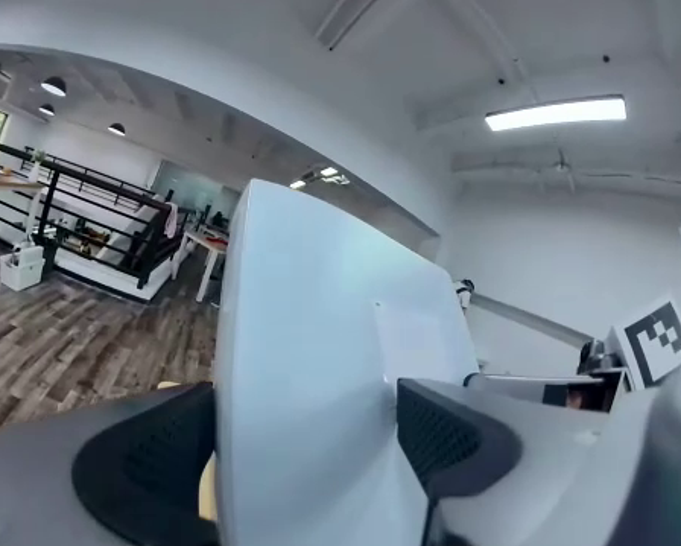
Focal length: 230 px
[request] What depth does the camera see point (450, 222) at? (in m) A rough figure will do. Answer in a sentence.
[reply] Point (450, 222) lies at roughly 3.65 meters from the camera.
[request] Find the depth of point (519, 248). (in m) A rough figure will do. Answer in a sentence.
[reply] The depth of point (519, 248) is 2.72 meters.
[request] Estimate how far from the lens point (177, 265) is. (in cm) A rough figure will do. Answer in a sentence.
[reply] Point (177, 265) has a depth from the camera of 290 centimeters.
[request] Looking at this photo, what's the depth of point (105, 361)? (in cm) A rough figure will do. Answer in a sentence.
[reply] The camera is separated from point (105, 361) by 94 centimeters.
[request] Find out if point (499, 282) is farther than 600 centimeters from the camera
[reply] no
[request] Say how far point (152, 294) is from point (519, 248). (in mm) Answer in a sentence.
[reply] Point (519, 248) lies at a distance from point (152, 294) of about 4440 millimeters.
